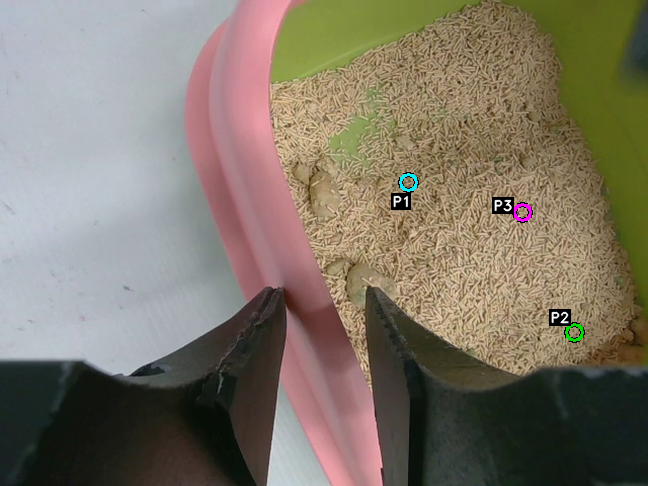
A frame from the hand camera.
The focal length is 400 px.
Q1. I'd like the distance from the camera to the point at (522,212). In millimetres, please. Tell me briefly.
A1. Roughly 271 millimetres from the viewpoint.

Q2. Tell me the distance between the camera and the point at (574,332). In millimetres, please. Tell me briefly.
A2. Estimated at 283 millimetres.

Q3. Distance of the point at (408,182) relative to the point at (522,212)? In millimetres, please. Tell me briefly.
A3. approx 81 millimetres

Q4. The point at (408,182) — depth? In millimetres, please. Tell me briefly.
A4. 277 millimetres from the camera.

